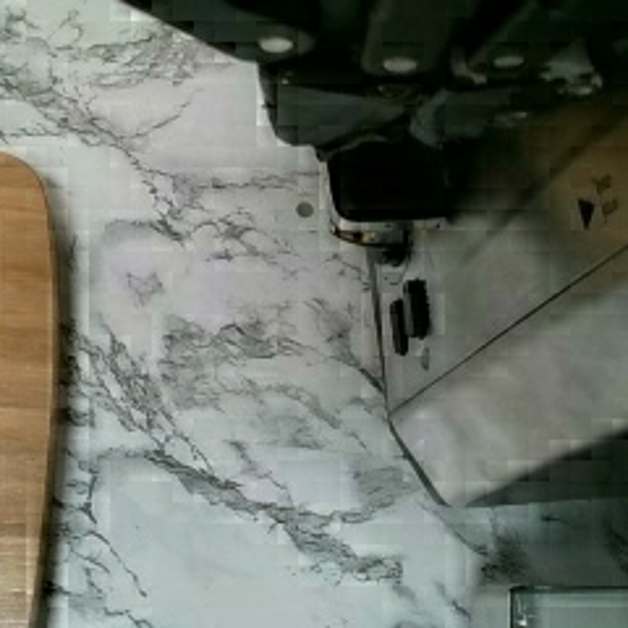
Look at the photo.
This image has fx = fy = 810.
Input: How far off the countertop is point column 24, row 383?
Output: 1.9 cm.
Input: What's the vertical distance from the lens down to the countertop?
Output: 26.0 cm.
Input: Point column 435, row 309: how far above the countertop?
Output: 7.3 cm.
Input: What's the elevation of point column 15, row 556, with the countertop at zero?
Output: 1.9 cm.
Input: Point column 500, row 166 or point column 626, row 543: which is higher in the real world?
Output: Point column 500, row 166.
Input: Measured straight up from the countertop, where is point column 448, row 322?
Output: 7.9 cm.
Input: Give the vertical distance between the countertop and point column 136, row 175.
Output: 0.0 cm.
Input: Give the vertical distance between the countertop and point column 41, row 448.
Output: 1.9 cm.
